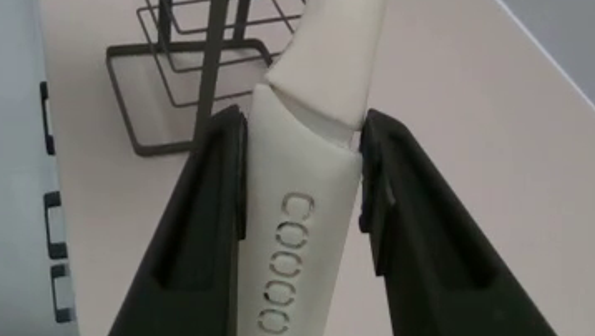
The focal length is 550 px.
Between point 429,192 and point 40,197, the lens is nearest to point 429,192.
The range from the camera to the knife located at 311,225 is 4.5 inches.
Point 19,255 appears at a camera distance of 42.2 inches.
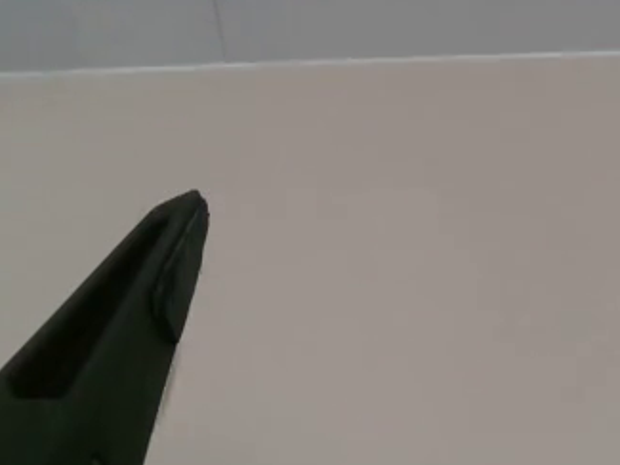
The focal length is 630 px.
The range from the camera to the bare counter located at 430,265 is 17.6 inches.
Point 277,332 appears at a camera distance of 16.3 inches.
